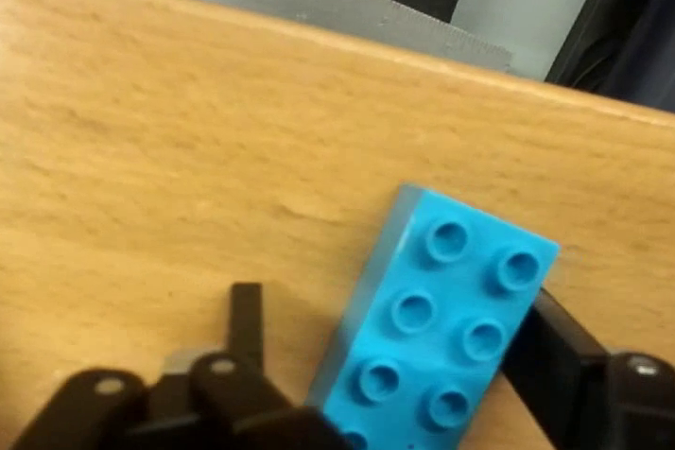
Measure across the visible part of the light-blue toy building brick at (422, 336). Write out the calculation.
Physical size ≈ 3.6 cm
Edge pixels: (349, 302), (496, 371)
Apparent size = √((496 − 349)² + (371 − 302)²) = 162 px
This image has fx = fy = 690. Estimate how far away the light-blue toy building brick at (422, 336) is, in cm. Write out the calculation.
Depth = focal length × physical size ÷ apparent size = 690 × 3.6 ÷ 162 = 15.3 cm
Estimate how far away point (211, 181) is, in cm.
15.9
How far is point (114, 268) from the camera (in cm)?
16.4
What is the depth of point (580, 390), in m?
0.132
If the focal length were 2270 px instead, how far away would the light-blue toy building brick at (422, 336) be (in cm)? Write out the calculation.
Depth = focal length × physical size ÷ apparent size = 2270 × 3.6 ÷ 162 = 50.4 cm
